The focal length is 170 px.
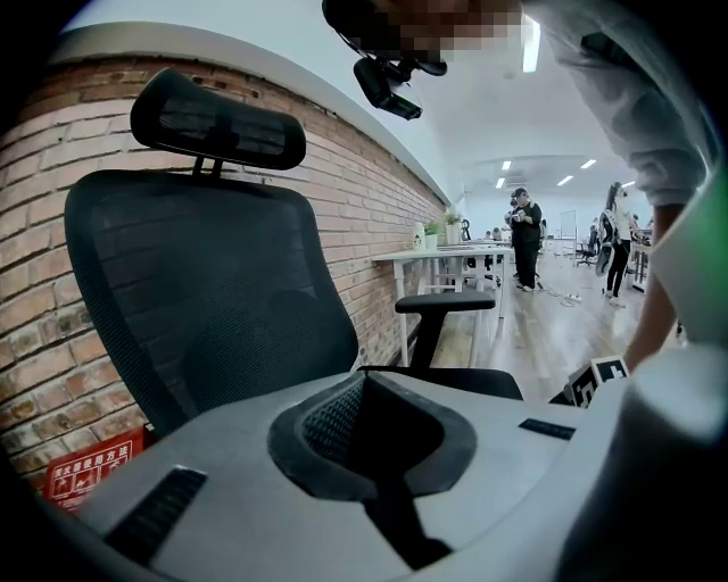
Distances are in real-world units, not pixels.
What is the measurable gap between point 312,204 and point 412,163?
0.935 metres

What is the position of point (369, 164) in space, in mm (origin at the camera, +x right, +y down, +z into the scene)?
(26, -578, 707)

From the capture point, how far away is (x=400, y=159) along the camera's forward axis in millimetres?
916

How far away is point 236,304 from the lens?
0.265 metres

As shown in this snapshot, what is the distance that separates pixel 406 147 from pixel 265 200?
3.500ft

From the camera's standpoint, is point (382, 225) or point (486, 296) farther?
point (382, 225)

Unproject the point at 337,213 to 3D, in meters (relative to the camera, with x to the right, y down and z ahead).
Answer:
(-0.099, -0.278, 0.611)

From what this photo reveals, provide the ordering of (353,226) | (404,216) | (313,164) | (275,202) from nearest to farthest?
1. (275,202)
2. (313,164)
3. (353,226)
4. (404,216)

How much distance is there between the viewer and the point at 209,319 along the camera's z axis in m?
0.222

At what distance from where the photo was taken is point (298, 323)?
0.355 meters

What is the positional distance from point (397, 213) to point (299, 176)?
620 mm

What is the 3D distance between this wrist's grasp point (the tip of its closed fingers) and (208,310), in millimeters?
285

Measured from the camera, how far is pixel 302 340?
0.352 meters

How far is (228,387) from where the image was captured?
0.214 m

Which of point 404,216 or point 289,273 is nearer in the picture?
point 289,273

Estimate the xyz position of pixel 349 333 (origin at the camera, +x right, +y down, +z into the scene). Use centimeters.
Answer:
(-3.9, 13.3, 47.3)

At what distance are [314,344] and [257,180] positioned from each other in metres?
0.459

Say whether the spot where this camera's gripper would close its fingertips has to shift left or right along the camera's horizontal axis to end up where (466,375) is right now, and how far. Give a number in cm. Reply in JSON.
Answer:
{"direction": "right", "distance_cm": 28.0}

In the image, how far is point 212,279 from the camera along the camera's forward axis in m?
0.236

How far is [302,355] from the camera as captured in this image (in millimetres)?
345

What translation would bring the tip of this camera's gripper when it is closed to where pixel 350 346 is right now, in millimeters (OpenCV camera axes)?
(-44, 118, 367)

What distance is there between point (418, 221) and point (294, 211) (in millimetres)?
1011

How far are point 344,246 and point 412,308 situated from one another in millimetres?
364

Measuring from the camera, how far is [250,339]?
271 millimetres

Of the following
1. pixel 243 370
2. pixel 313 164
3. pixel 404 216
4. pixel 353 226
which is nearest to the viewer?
pixel 243 370

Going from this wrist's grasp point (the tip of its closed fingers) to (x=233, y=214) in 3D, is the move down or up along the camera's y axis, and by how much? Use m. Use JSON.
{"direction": "up", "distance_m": 0.195}

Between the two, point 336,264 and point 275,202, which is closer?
point 275,202
